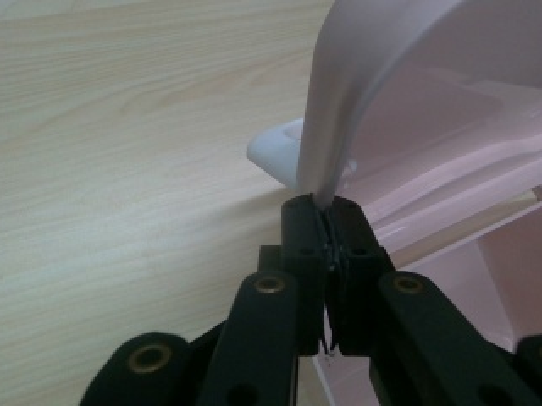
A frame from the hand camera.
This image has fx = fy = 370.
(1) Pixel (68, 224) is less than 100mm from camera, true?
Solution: no
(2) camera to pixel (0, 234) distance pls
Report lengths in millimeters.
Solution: Pixel (0, 234) sits about 283mm away.
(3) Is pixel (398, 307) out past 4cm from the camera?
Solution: yes
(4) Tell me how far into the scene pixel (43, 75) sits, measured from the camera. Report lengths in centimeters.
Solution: Approximately 30.1cm.
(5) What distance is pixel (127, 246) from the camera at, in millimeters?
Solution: Roughly 299mm.
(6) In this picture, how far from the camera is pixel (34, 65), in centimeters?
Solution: Roughly 30.1cm.
